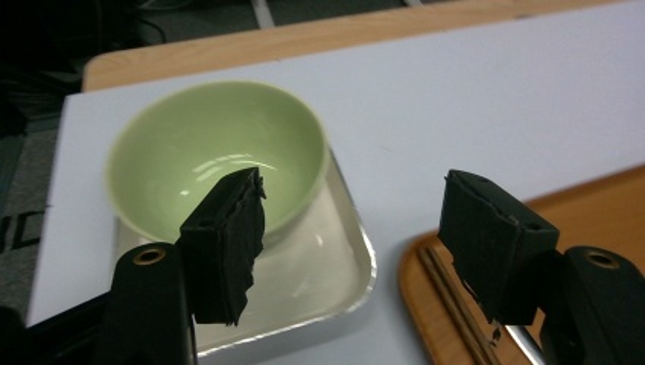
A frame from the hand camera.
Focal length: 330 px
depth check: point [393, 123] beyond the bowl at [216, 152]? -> yes
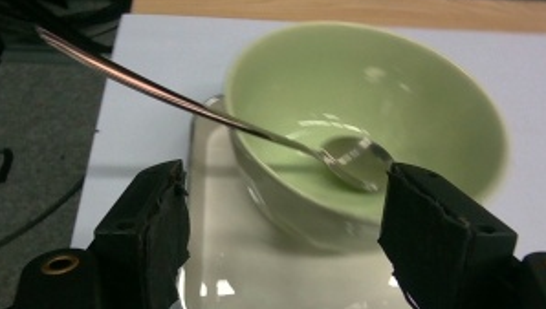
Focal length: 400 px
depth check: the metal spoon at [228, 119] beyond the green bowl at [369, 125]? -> no
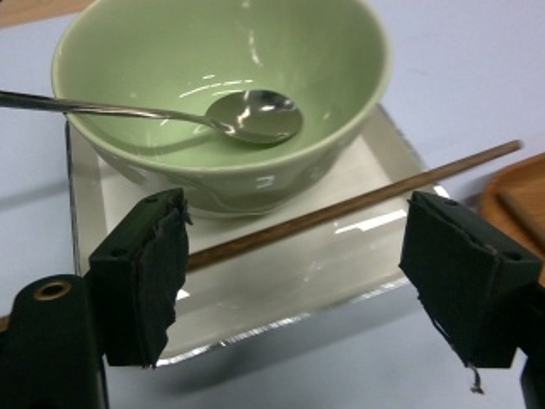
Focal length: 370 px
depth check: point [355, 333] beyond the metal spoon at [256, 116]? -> no
